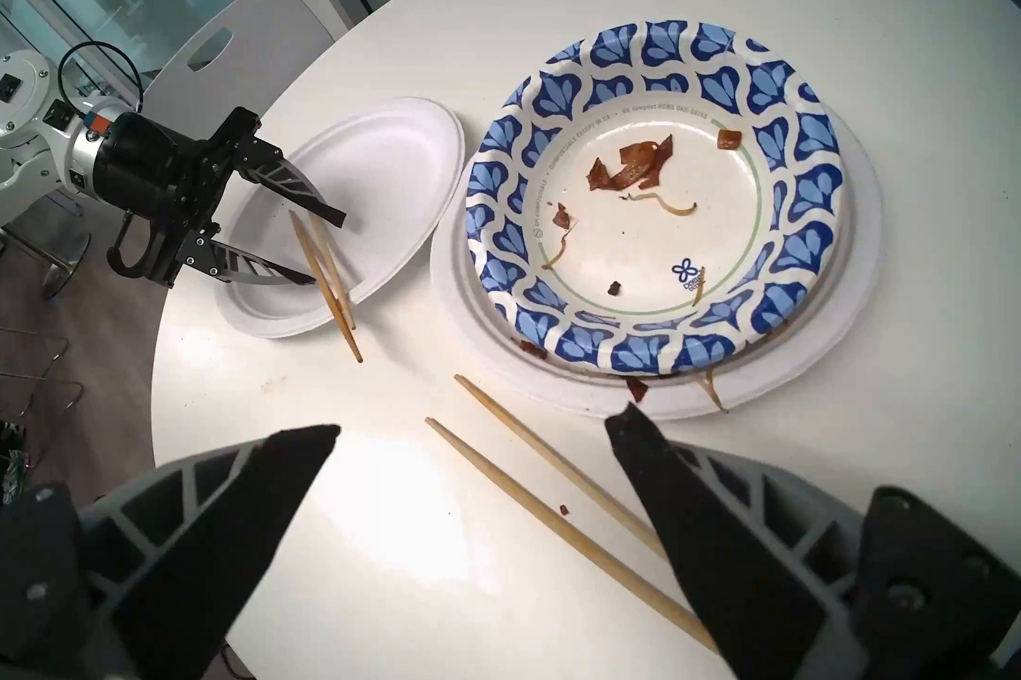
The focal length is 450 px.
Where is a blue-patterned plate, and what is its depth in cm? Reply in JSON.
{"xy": [639, 81], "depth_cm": 23.9}
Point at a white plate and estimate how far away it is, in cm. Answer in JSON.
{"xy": [385, 165], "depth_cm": 40.5}
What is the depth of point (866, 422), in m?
0.174
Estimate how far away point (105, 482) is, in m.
1.536
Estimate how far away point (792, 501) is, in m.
0.067
